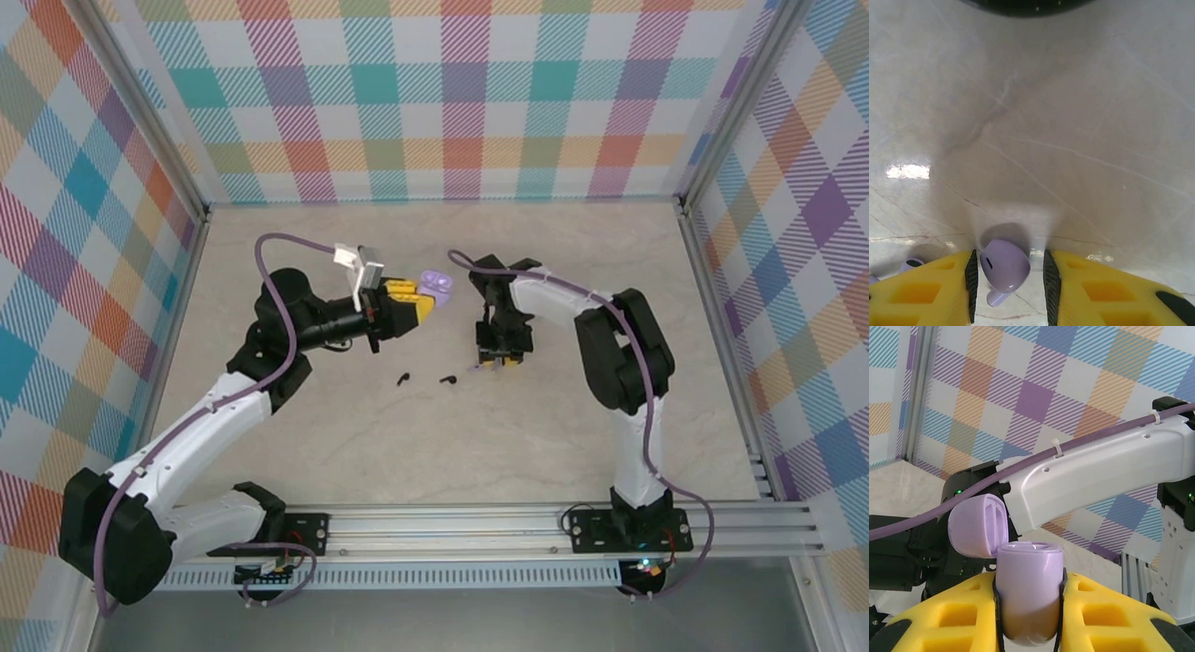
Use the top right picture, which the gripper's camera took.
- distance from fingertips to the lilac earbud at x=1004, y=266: 0.010m.
